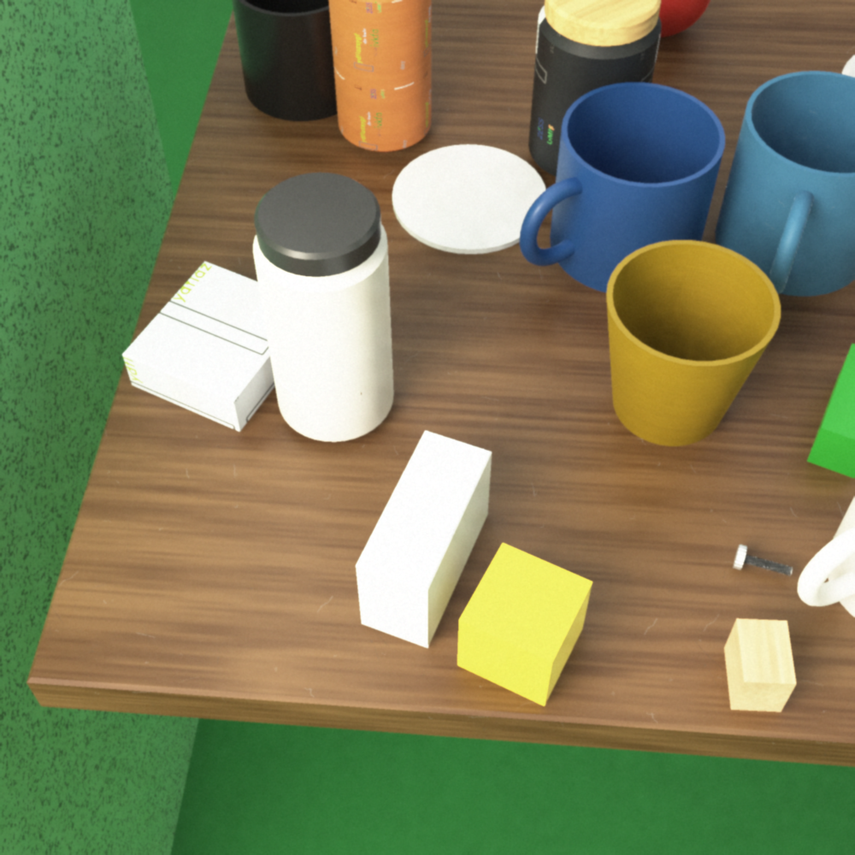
Question: The point at (91, 854) or the cube at pixel (522, 623): which one is farther away from the camera?
Answer: The point at (91, 854).

Question: Estimate the camera's range to the box at pixel (208, 349).
Answer: 637 millimetres.

Question: Pick the nearer of the cup at pixel (686, 323) and the jar at pixel (326, 303).
Answer: The jar.

Question: How far apart, point to point, are the cup at pixel (686, 323) and the cube at pixel (522, 623)?
Answer: 212 millimetres.

Question: Is the point at (207, 279) nearer the camera than the point at (773, 604) is? True or false?
Answer: False.

Question: Give me the direct distance from the point at (207, 279) to the point at (533, 751).
Answer: 838 millimetres.

Question: depth of the point at (688, 411)
Answer: 598 millimetres.

Question: Give me the difference in range between the point at (46, 549) and the point at (593, 58), the first being farther.
Answer: 175 millimetres.

